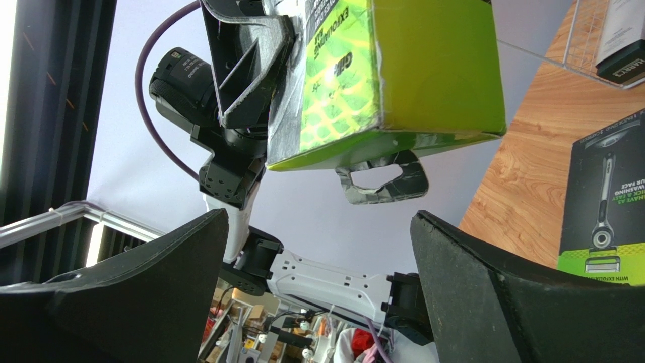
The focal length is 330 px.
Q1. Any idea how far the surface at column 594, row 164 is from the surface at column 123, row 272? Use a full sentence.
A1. The Euclidean distance from the surface at column 594, row 164 to the surface at column 123, row 272 measures 0.420 m.

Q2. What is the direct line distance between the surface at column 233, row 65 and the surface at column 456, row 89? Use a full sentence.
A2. The distance from the surface at column 233, row 65 to the surface at column 456, row 89 is 0.159 m.

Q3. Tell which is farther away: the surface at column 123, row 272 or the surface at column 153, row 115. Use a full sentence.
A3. Measured from the camera, the farther of the surface at column 123, row 272 and the surface at column 153, row 115 is the surface at column 153, row 115.

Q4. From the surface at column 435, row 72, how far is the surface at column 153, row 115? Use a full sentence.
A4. The distance of the surface at column 435, row 72 from the surface at column 153, row 115 is about 0.865 m.

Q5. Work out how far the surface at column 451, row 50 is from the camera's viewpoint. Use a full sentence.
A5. Relative to the camera, the surface at column 451, row 50 sits at a depth of 0.094 m.

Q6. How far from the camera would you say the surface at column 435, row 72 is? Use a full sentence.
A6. The camera is separated from the surface at column 435, row 72 by 0.091 m.

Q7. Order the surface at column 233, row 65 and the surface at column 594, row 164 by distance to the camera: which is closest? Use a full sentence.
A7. Checking the surface at column 233, row 65 against the surface at column 594, row 164, the one with less depth is the surface at column 233, row 65.

